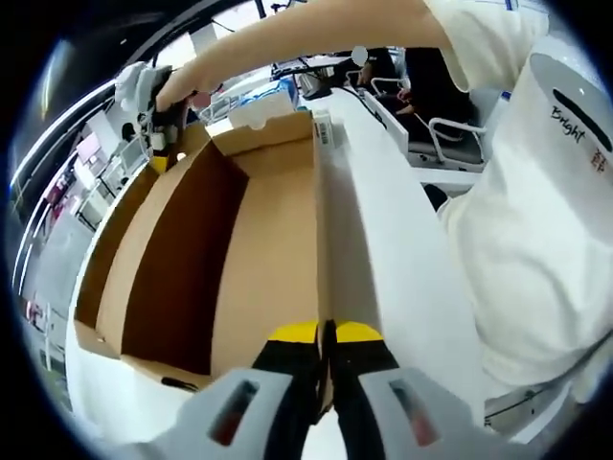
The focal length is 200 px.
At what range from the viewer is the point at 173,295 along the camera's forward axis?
149 mm

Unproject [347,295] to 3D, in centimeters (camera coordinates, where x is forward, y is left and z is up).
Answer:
(17.2, -2.3, -5.6)

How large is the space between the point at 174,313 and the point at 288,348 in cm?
14.5

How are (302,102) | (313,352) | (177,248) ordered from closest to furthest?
1. (313,352)
2. (177,248)
3. (302,102)

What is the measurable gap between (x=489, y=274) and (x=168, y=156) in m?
0.458

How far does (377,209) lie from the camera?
22.5cm

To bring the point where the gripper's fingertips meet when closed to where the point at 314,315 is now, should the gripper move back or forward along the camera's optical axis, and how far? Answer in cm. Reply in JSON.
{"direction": "forward", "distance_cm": 4.0}

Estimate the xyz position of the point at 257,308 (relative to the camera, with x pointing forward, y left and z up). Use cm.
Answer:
(17.7, 6.1, -7.2)

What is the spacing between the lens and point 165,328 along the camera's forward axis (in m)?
0.126

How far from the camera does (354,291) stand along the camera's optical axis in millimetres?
173

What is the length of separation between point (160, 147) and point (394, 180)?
334 millimetres

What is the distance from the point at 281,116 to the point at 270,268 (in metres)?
0.191

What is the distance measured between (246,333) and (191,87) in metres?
0.290

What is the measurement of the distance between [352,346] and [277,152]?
0.862 feet

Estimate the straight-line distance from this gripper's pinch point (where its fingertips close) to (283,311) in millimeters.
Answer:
60

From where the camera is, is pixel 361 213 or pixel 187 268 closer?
pixel 187 268

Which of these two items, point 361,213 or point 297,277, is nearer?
point 297,277

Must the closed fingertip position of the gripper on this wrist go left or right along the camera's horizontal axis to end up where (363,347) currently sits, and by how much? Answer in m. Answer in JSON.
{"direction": "right", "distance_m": 0.021}

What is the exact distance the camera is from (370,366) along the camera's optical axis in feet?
0.210

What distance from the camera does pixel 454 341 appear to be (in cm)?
12.4

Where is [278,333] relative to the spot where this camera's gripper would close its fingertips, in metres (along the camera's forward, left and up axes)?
(-0.037, 0.018, 0.002)

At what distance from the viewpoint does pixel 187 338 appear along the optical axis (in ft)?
0.482

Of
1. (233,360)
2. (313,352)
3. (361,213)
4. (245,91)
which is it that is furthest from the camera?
(245,91)

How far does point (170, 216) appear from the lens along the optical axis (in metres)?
0.160

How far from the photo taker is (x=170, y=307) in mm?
141

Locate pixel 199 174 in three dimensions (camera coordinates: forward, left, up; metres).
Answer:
(0.212, 0.153, 0.073)

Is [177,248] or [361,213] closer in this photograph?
[177,248]
